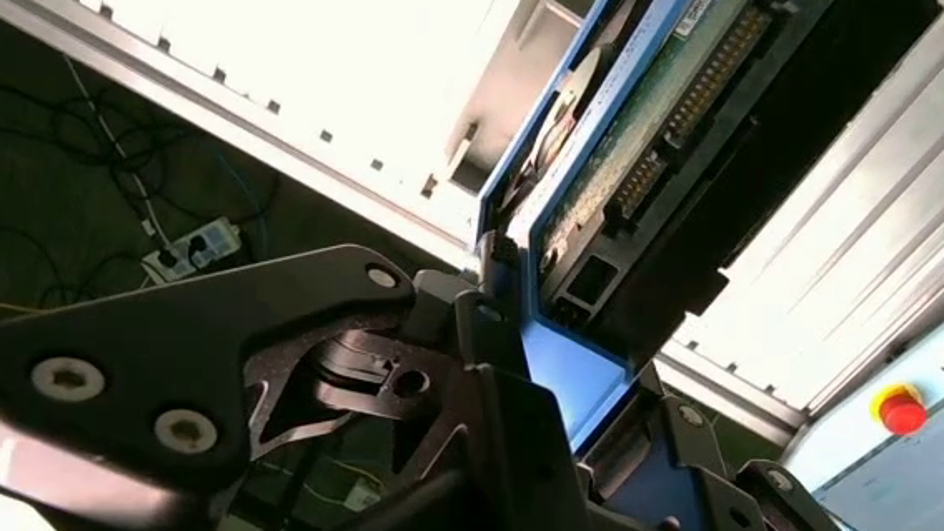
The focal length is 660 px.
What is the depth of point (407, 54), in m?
0.424
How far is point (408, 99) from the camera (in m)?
0.439
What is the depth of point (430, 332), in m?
0.118
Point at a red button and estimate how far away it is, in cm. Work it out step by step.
Position in the image: (904, 413)
Opposite edges: (886, 398), (918, 430)
Size in the image = √((918 - 886)² + (430 - 398)²) = 45 px
True size ≈ 3.2 cm
Distance from the camera = focal length · true size / size in the image = 660 · 3.2 / 45 = 46.9 cm
